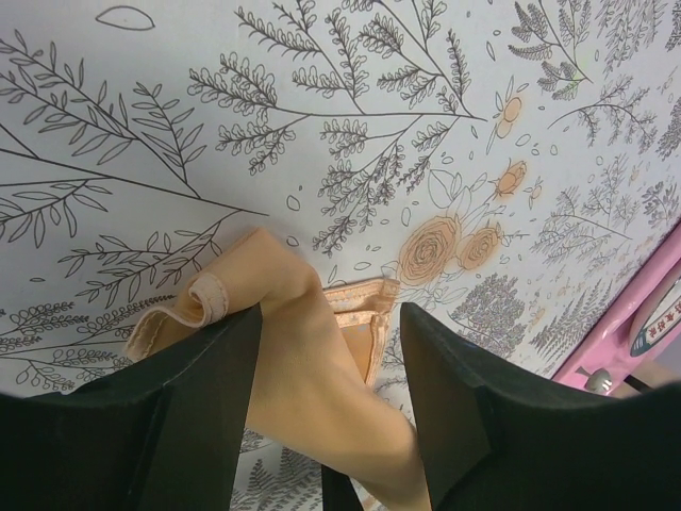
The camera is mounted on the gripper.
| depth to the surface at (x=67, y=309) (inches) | 4.7 |
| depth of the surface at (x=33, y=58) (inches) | 3.4 |
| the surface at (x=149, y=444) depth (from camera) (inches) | 2.5 |
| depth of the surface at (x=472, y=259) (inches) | 8.9 |
